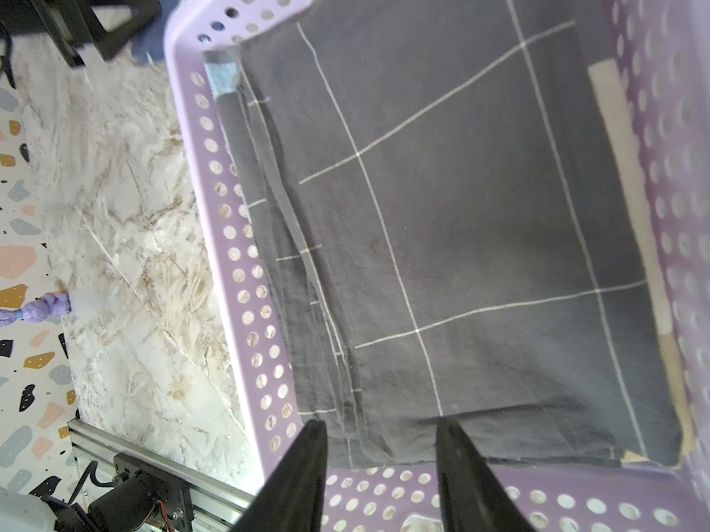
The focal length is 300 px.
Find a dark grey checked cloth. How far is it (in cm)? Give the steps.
Pixel: (413, 126)
Edges: (272, 293), (622, 198)
Size in the image = √((622 - 272)² + (293 - 198)²) = 363 px
Actual size ≈ 19.6 cm
Distance from the camera = focal length × actual size / size in the image = 300 × 19.6 / 363 = 16.2 cm
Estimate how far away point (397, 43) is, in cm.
14.8
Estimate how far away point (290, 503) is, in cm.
6.3
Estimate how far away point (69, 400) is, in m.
0.61
